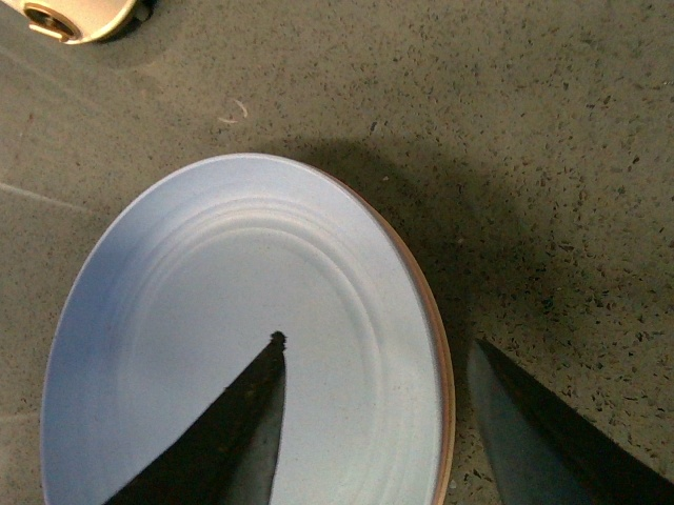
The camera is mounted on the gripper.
### Range to the surface at (562, 158) (centimeters)?
Depth: 17.2cm.

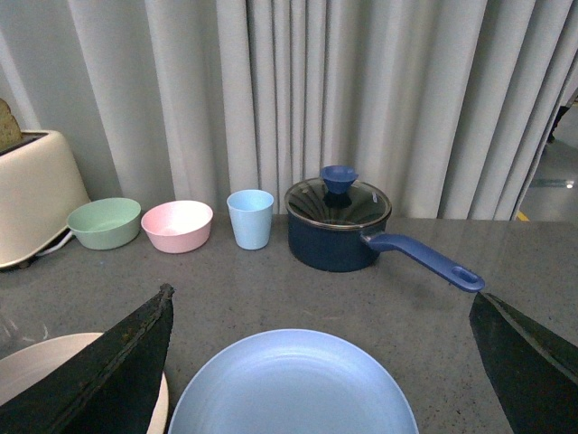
### Range to the surface at (400, 151) (centimeters)?
Depth: 68.2cm.

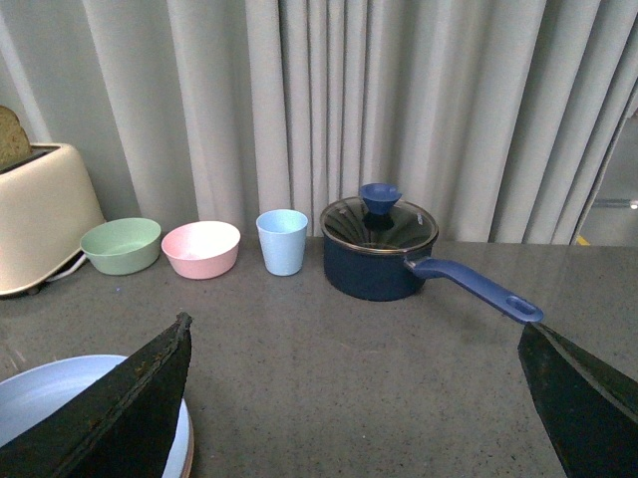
### Range to the surface at (595, 94) (centimeters)?
Depth: 55.6cm.

